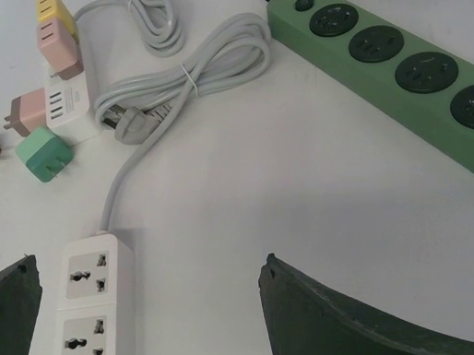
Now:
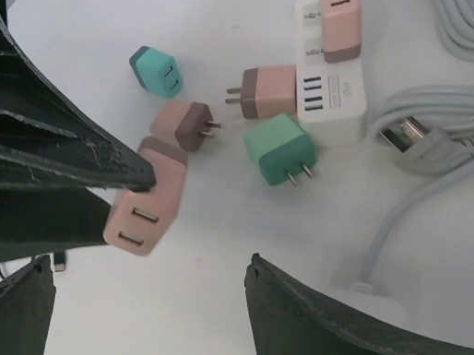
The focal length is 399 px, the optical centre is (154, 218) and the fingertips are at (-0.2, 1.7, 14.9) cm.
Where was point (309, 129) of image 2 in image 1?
[59, 132]
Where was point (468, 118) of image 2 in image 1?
[150, 97]
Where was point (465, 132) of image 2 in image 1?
[155, 107]
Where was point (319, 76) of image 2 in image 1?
[59, 91]
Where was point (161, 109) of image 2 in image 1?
out of view
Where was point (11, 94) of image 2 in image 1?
out of view
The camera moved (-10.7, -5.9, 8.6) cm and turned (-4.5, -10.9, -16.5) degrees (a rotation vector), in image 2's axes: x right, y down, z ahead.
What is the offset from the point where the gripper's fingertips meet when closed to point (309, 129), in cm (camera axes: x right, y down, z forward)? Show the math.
Match in image 1: (59, 132)
Lens distortion: small
Without the rotation = (59, 132) rotated by (4.5, 10.9, 16.5) degrees = (167, 88)
Shift in x = 167 - 309 = -142 px
Pixels from centre = 167 - 154 = 13 px
Depth = (focal length · move right - pixels from centre · move ahead) / shift = (399 · (-10.7) - 13 · 8.6) / (-142) = (-4269.3 - 111.8) / (-142) = -4381.1 / (-142) = 30.9 cm
Right of the camera = (x - centre x) · depth / focal length = (309 - 154) · 30.9 / 399 = 12.0 cm
Down from the camera = (y - centre y) · depth / focal length = (129 - 218) · 30.9 / 399 = -6.9 cm
From the fingertips = (right, down, depth) - fingertips = (12.0, -6.9, 30.9) - (-0.2, 1.7, 14.9) = (12.2, -8.6, 16.0) cm
Between the fingers? no
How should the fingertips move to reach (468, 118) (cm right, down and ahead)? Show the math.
Match in image 1: (150, 97)
Lens distortion: small
Without the rotation = (150, 97) rotated by (4.5, 10.9, 16.5) degrees = (268, 74)
Shift in x = 268 - 468 = -200 px
Pixels from centre = 268 - 154 = 114 px
Depth = (focal length · move right - pixels from centre · move ahead) / shift = (399 · (-10.7) - 114 · 8.6) / (-200) = (-4269.3 - 980.4) / (-200) = -5249.7 / (-200) = 26.2 cm
Right of the camera ≈ 20.9 cm
Down from the camera ≈ -6.7 cm
From the fingertips = (right, down, depth) - fingertips = (20.9, -6.7, 26.2) - (-0.2, 1.7, 14.9) = (21.1, -8.4, 11.3) cm
Between the fingers? no
